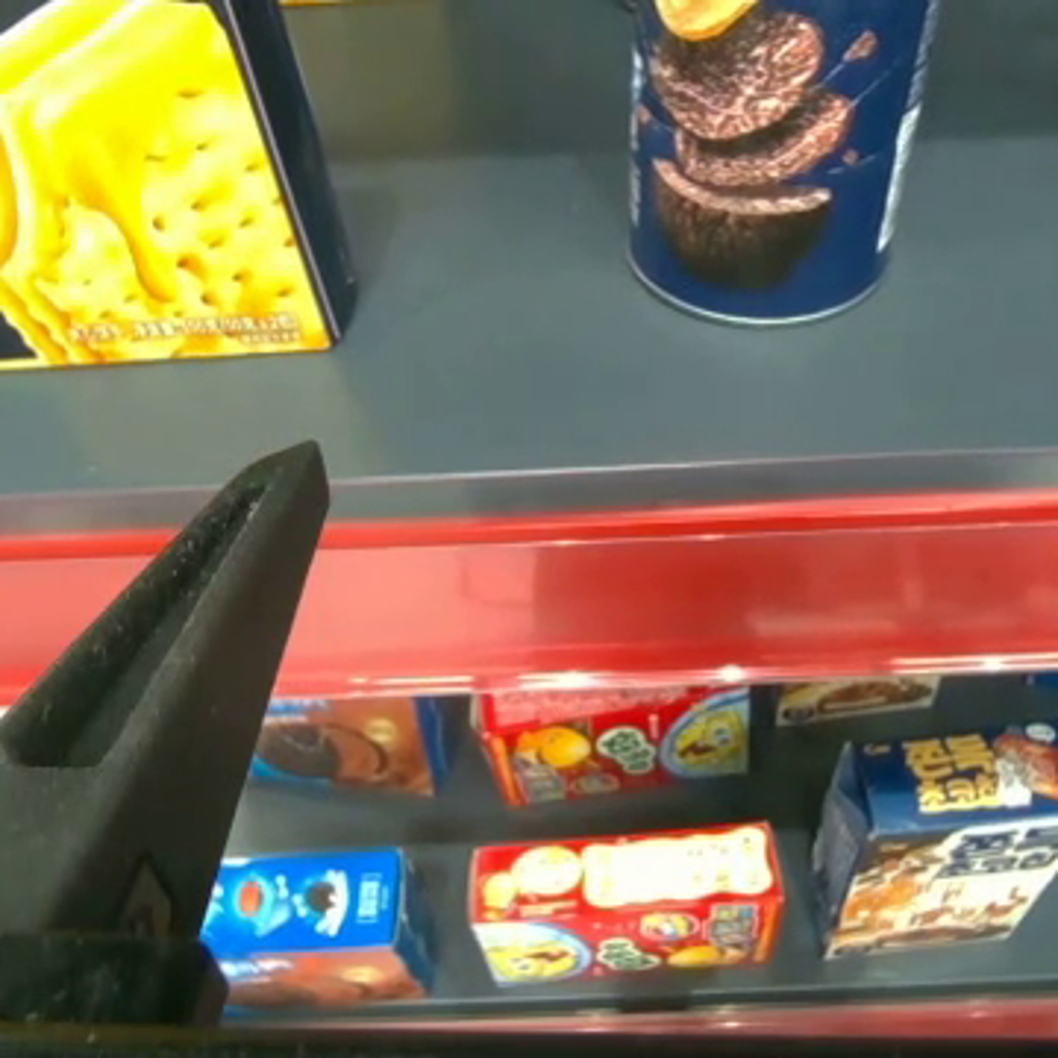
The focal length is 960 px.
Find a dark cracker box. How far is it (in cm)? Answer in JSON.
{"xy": [10, 177], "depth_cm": 20.3}
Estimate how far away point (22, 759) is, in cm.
8.0
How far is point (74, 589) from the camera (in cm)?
21.4
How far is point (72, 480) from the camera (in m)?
0.213
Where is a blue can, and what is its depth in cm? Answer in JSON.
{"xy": [765, 148], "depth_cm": 20.7}
